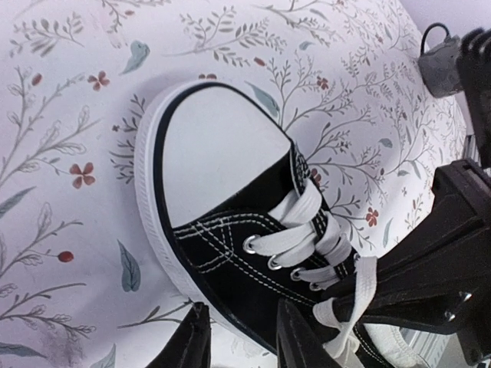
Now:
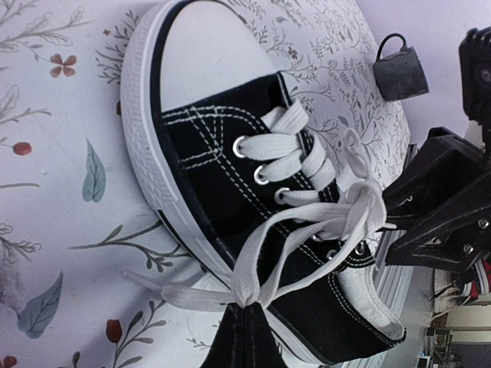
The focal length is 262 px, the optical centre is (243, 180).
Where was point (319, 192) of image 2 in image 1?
[334, 267]
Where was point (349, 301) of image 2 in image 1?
[375, 347]
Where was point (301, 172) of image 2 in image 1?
[315, 252]
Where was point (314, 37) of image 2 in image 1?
[347, 52]
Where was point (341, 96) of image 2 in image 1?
[383, 113]
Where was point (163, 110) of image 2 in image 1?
[172, 226]
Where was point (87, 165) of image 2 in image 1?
[122, 262]
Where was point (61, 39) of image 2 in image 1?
[75, 147]
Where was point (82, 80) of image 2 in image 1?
[103, 186]
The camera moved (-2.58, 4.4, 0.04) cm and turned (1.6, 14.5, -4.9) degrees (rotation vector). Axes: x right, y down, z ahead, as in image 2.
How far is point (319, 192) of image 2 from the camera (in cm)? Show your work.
In image 1: (334, 267)
Lens distortion: too large to triangulate
Depth ≈ 12.4 cm
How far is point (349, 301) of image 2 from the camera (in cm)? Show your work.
In image 1: (375, 347)
Lens distortion: too large to triangulate
Depth ≈ 15.1 cm
